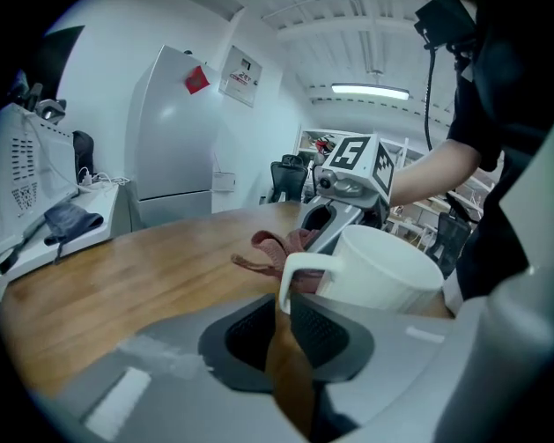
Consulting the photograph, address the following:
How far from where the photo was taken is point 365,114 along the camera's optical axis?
199.2 centimetres

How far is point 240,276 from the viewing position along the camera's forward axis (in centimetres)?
16.5

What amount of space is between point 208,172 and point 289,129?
1772 mm

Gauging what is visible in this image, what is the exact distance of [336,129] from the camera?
8.044 ft

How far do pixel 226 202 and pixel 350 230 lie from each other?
1.520 metres

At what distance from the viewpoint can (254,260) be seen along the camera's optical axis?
0.202 m

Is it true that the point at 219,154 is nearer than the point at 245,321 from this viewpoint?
No

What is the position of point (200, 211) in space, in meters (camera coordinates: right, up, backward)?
(-0.553, 0.072, -0.885)

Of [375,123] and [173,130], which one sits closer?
[173,130]

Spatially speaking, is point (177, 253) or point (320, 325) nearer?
point (320, 325)

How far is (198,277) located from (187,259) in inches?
1.71

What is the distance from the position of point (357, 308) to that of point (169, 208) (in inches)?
37.11

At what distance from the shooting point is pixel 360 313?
61 mm

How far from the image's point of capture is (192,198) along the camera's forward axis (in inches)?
31.50

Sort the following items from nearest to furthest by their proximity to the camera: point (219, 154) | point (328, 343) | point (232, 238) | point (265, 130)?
point (328, 343) < point (232, 238) < point (219, 154) < point (265, 130)

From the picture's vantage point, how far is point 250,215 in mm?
387

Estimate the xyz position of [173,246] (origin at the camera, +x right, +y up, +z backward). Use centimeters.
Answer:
(-17.4, -4.1, -18.8)

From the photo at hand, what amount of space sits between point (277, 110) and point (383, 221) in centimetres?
212.2

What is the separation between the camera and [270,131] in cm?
164.2

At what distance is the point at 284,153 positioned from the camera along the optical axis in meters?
2.087

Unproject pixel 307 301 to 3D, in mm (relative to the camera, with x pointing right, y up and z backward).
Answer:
(22, -58, -87)

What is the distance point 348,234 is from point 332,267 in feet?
0.122

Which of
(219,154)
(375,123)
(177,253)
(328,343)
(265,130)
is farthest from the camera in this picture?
(375,123)
